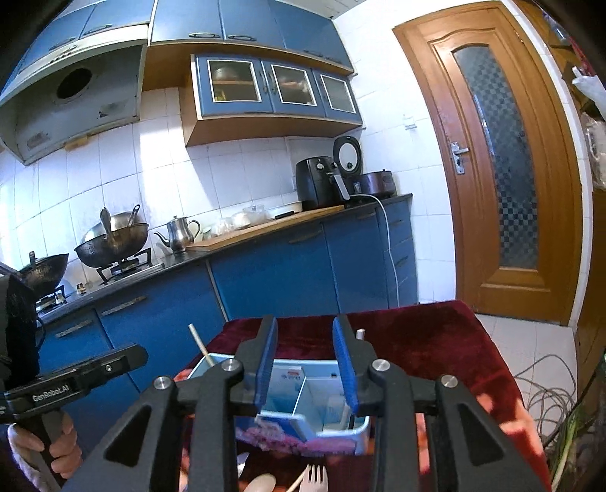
**Quick one: the kettle seen at (x=178, y=232) or point (x=307, y=201), which is farther out from the camera?**
Point (x=307, y=201)

**Quick one: the air fryer seen at (x=314, y=185) or point (x=202, y=267), which is farther out from the camera?**
The air fryer seen at (x=314, y=185)

**Quick one: point (x=445, y=380) or the wooden door seen at (x=492, y=170), which is farther out from the camera?**
The wooden door seen at (x=492, y=170)

